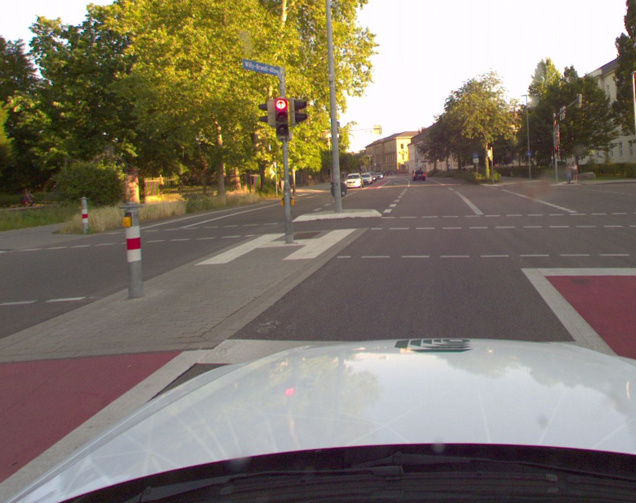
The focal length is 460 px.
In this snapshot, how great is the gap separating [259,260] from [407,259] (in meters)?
2.73

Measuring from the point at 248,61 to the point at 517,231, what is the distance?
707 cm

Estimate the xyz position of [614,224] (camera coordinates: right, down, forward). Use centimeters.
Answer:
(783, -56, 1079)

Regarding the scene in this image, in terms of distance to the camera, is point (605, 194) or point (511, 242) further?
point (605, 194)

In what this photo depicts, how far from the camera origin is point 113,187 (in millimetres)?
35156

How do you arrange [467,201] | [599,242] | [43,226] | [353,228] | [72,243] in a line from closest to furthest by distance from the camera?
1. [599,242]
2. [353,228]
3. [72,243]
4. [467,201]
5. [43,226]

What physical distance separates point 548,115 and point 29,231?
41148 mm

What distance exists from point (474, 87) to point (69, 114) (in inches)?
1416

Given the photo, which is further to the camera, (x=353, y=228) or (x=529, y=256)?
(x=353, y=228)

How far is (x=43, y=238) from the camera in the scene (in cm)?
1757

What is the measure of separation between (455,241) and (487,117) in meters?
31.9

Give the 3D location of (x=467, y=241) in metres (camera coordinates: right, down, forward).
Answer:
(3.19, -0.16, 9.40)

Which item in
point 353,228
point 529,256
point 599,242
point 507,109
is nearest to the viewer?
point 529,256

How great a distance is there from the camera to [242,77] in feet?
93.3

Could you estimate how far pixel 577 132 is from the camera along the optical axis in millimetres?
38038

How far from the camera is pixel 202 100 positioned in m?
30.3

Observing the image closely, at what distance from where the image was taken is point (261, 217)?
19.2 metres

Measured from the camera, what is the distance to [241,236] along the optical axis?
1306cm

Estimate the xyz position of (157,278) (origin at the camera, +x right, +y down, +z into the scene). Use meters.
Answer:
(-2.42, 0.35, 8.35)

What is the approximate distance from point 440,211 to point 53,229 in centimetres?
1485

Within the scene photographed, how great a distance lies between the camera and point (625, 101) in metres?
36.5

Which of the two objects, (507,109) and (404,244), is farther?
(507,109)

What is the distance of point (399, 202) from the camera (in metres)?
21.7
